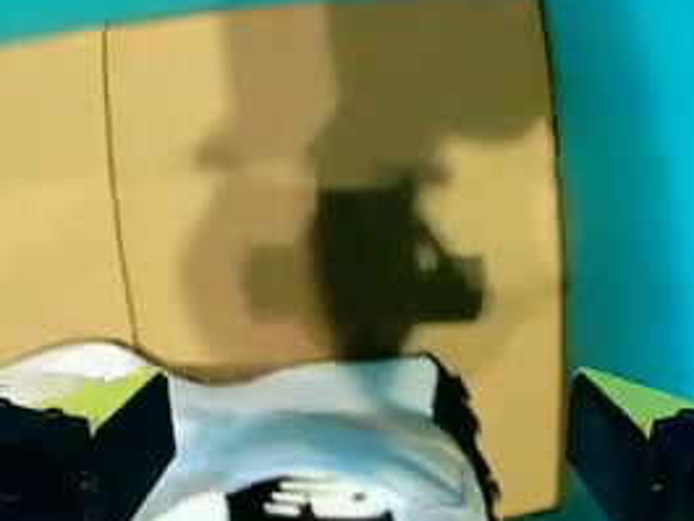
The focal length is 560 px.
Query: Could you estimate how far the point at (352, 14) is from the camera? Reply in plain English.
Result: 233 millimeters from the camera.
Query: How far back from the lens is the point at (593, 514)? Reply in plain English.
Result: 230 millimeters, roughly.
Query: What's the distance to the point at (493, 362) from the camera position? Reply in plain English.
Result: 260 millimeters from the camera.
Query: Camera-to-point at (82, 375) range? Reply in plain English.
Result: Estimated at 238 millimeters.
